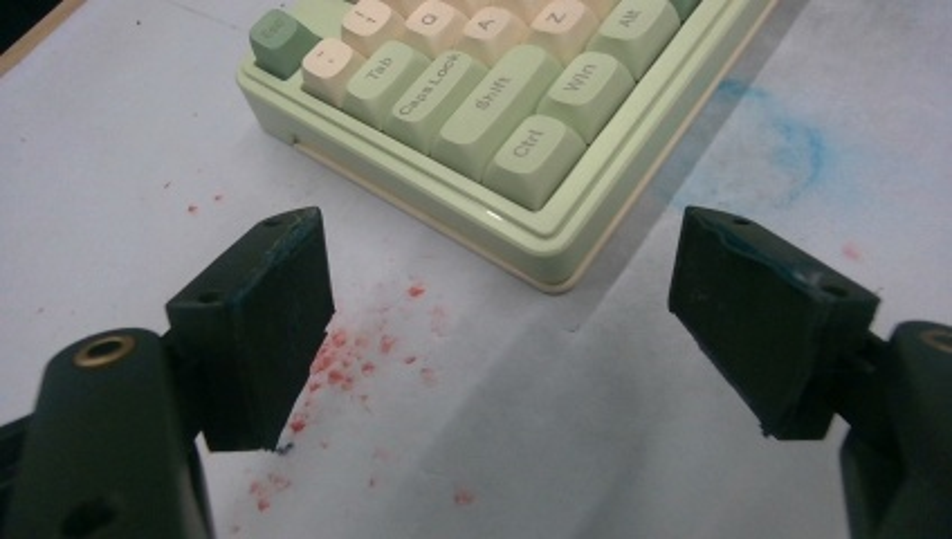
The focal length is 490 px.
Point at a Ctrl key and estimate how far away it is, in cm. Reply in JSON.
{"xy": [533, 162], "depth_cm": 11.7}
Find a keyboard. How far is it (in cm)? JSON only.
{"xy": [504, 111], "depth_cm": 12.6}
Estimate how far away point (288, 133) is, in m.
0.180
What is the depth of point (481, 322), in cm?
13.5
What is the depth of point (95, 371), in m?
0.065
